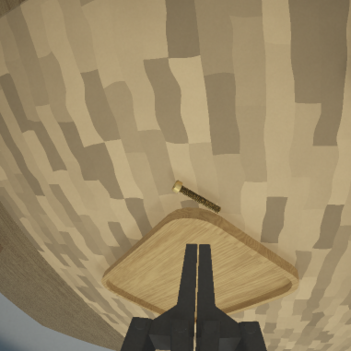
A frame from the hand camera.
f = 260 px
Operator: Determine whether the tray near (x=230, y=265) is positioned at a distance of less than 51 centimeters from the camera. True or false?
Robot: true
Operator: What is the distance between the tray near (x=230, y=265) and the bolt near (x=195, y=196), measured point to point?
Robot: 10.0 centimeters
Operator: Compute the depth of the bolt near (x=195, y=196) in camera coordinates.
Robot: 19.6 centimeters
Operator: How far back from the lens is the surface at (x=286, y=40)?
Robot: 11.8 centimeters
